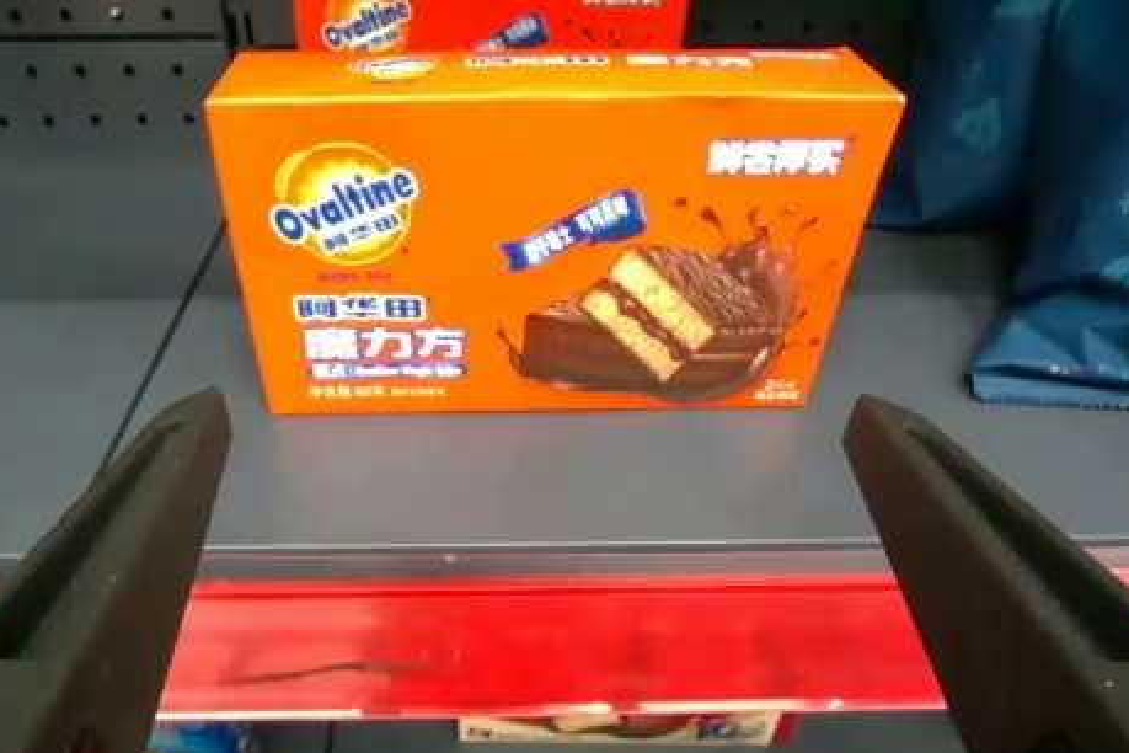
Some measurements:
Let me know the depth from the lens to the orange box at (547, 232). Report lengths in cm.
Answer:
23.4 cm
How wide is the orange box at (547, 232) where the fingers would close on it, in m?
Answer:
0.109 m
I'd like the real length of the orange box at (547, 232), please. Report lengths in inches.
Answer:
7.2 in
